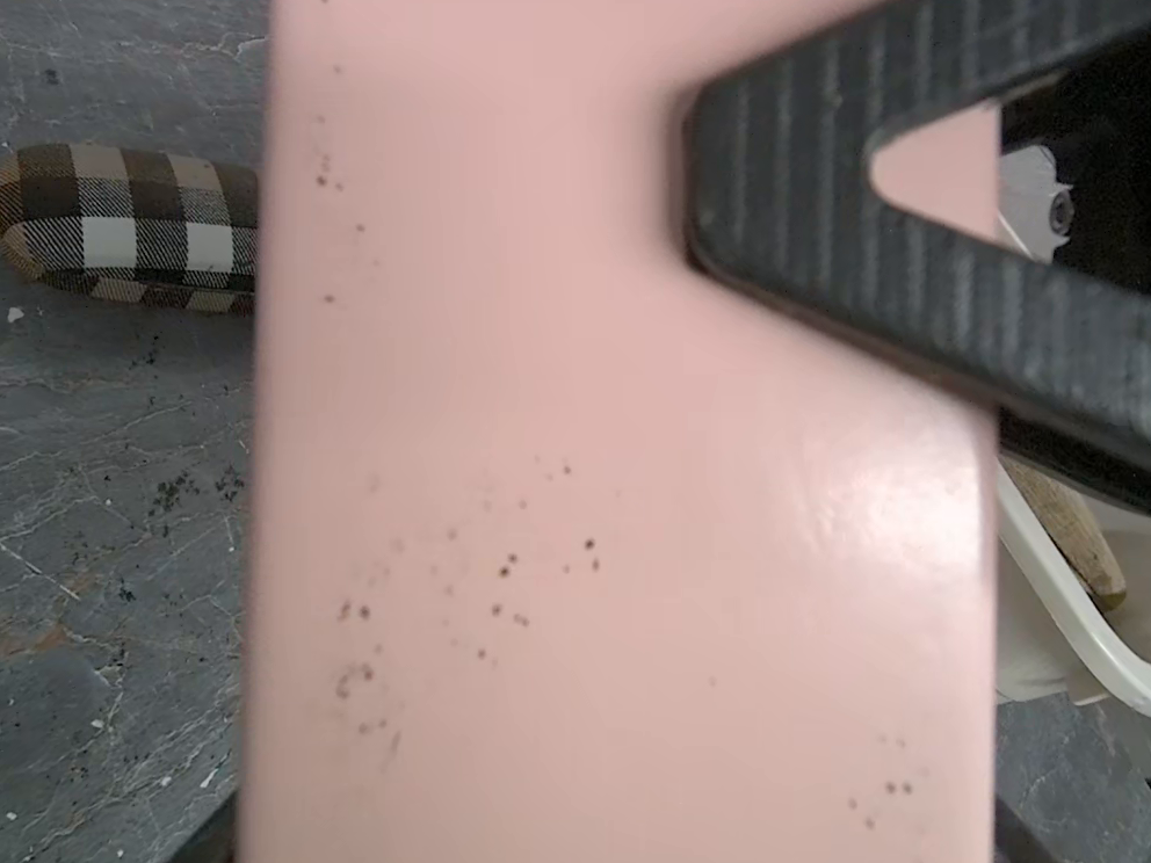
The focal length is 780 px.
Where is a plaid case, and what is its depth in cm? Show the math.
Pixel: (124, 225)
Edge pixels: (116, 299), (134, 150)
Span in the image = √((134 - 116)² + (299 - 150)²) = 150 px
Actual span ≈ 5.6 cm
Distance from the camera = focal length × actual span / span in the image = 780 × 5.6 / 150 = 29.1 cm
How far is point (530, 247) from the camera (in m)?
0.069
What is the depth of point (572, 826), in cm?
6.8
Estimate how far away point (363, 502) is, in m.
0.068
